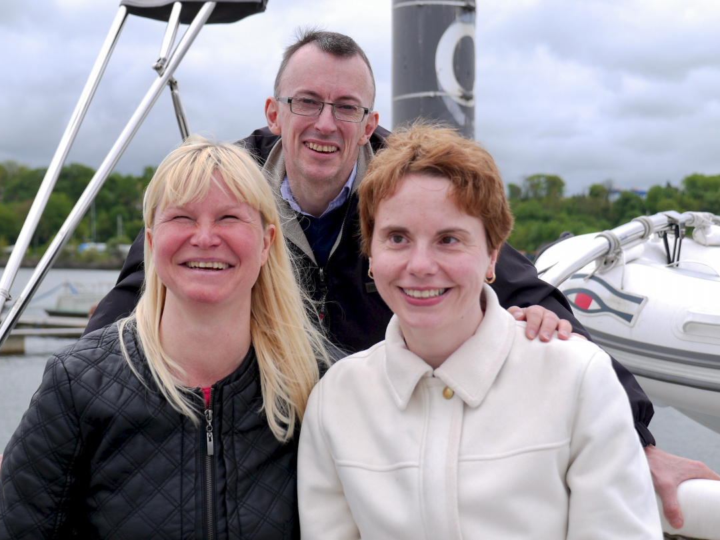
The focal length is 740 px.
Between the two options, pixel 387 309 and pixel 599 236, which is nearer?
pixel 387 309

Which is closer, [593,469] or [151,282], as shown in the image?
[593,469]

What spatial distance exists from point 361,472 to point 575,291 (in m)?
4.05

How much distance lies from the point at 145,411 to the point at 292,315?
496 millimetres

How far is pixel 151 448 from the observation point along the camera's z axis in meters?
1.80

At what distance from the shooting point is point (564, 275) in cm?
436

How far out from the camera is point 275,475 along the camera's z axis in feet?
6.13

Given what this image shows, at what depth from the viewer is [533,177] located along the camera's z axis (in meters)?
18.7

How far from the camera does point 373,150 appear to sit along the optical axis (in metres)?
3.04

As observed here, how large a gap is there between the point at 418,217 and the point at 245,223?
0.48 m

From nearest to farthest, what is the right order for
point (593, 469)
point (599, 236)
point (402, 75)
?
point (593, 469) < point (402, 75) < point (599, 236)

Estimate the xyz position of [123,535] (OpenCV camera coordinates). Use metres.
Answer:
(-0.56, 0.63, 1.76)

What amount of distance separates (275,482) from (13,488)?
60 cm

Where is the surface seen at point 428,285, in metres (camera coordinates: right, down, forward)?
(0.15, 0.03, 1.65)

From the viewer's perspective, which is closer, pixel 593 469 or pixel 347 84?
pixel 593 469

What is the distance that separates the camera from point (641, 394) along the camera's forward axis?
2241 millimetres

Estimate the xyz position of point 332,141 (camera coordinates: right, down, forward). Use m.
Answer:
(-0.11, -0.49, 2.83)

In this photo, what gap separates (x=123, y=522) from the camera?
176 cm

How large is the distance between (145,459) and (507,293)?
4.57 feet

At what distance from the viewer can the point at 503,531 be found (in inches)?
63.1

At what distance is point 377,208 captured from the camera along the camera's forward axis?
5.68 ft

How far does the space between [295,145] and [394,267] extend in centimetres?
132

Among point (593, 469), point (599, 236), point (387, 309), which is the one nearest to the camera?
point (593, 469)
